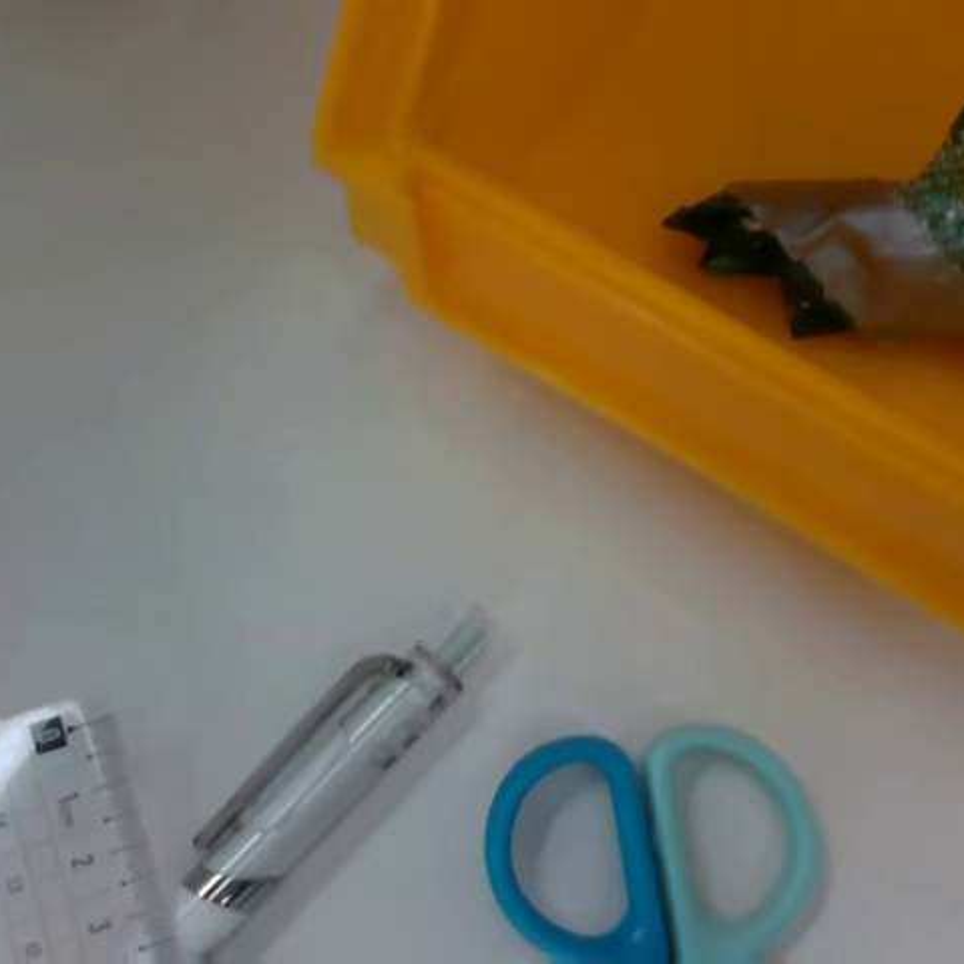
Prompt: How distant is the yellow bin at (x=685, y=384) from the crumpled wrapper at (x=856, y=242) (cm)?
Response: 5.7 cm

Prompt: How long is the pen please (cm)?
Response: 6.9 cm

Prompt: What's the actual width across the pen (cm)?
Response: 1.6 cm

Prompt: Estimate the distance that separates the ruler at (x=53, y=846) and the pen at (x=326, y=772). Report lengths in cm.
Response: 4.5 cm

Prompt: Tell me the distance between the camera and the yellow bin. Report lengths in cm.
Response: 17.2 cm

